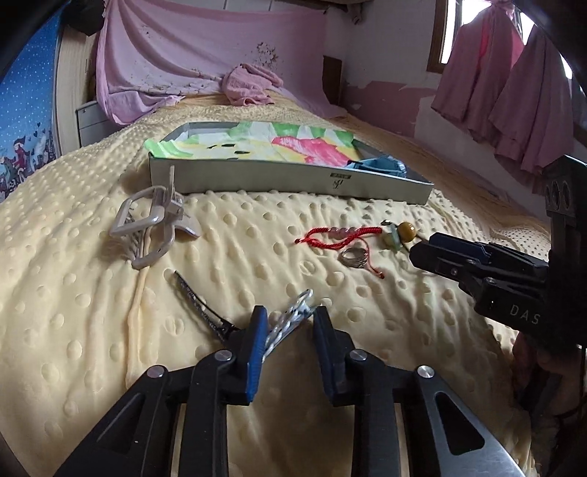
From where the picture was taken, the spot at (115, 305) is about 3.6 inches away.
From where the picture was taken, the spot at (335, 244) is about 6.7 inches away.
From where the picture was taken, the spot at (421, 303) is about 5.4 inches away.
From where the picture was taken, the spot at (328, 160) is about 13.6 inches away.
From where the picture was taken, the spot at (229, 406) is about 3.2 inches away.
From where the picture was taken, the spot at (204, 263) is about 5.2 inches away.
